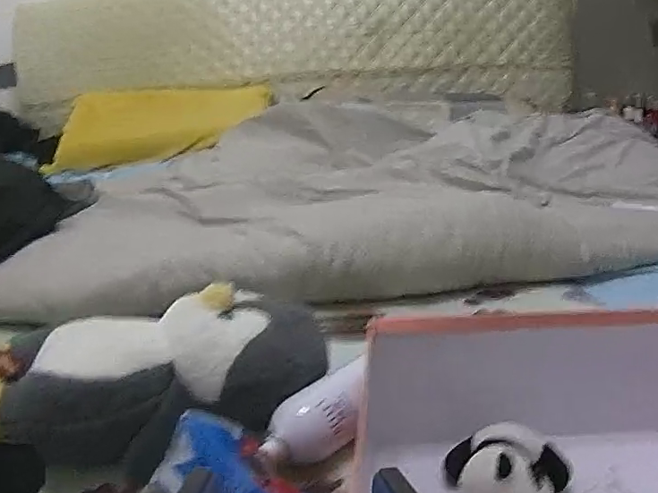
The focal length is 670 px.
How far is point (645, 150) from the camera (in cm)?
121.8
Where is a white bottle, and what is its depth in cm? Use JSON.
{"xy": [316, 422], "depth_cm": 53.3}
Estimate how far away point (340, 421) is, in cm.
54.1
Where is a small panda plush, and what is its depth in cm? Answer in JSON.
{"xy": [509, 471], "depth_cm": 41.5}
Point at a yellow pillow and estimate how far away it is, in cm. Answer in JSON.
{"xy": [112, 128], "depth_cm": 184.1}
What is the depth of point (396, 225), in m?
0.820
